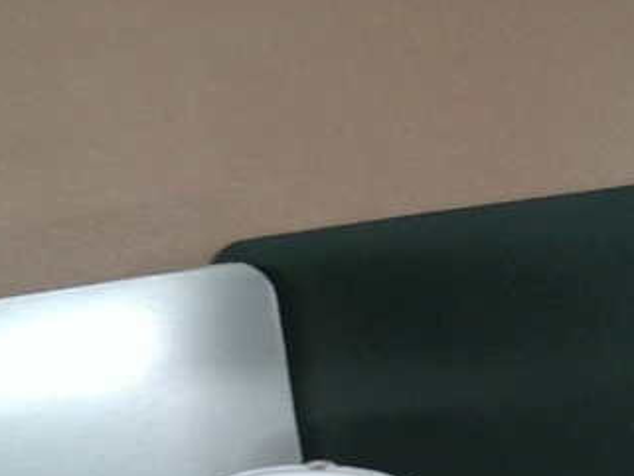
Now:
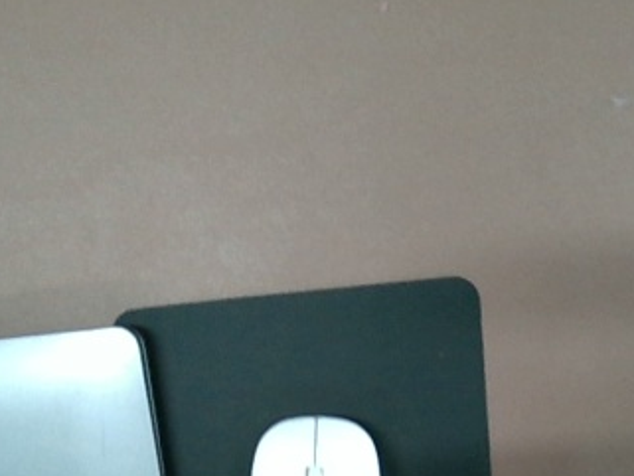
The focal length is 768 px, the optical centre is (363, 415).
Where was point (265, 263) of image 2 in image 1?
[457, 158]
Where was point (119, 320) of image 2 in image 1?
[224, 257]
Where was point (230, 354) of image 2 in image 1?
[402, 304]
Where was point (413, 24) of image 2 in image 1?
out of view
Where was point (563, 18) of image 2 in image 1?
out of view
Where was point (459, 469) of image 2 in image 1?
out of view
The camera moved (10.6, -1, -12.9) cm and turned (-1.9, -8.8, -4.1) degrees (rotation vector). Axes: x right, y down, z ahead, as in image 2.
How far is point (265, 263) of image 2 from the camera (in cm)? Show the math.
Same point in image 1: (457, 158)
Lens distortion: small
Without the rotation = (457, 158) rotated by (1.9, 8.8, 4.1) degrees = (602, 132)
Shift in x = 602 − 265 = 337 px
Pixels from centre = 602 − 363 = 239 px
Depth = (focal length × move right − pixels from centre × move ahead) / shift = (768 × 10.6 − 239 × (-12.9)) / 337 = (8140.8 − (-3083.1)) / 337 = 11223.9 / 337 = 33.3 cm
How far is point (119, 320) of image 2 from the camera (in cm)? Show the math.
Same point in image 1: (224, 257)
Lens distortion: small
Without the rotation = (224, 257) rotated by (1.9, 8.8, 4.1) degrees = (355, 227)
Shift in x = 355 − 119 = 236 px
Pixels from centre = 355 − 363 = -8 px
Depth = (focal length × move right − pixels from centre × move ahead) / shift = (768 × 10.6 − (-8) × (-12.9)) / 236 = (8140.8 − 103.2) / 236 = 8037.6 / 236 = 34.1 cm
